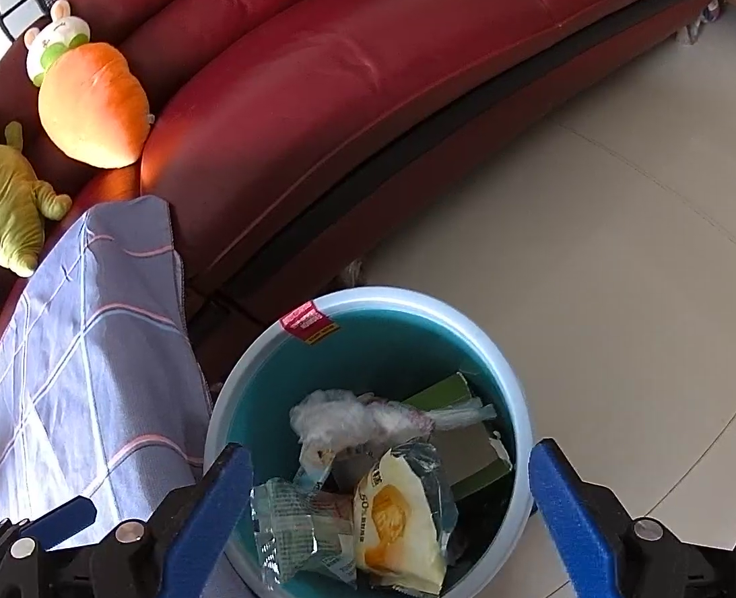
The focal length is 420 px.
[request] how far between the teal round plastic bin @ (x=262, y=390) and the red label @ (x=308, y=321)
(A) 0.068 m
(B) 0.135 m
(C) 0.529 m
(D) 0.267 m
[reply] (A)
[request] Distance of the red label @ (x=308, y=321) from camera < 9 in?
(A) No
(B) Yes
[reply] (A)
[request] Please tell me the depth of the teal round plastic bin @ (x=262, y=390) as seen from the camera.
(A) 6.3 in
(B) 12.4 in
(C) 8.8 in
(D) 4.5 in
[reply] (B)
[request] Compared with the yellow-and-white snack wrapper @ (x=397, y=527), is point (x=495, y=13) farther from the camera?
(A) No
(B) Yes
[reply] (B)
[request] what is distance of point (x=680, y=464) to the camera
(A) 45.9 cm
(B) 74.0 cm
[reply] (A)
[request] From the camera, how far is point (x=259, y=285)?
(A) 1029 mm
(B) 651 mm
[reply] (B)
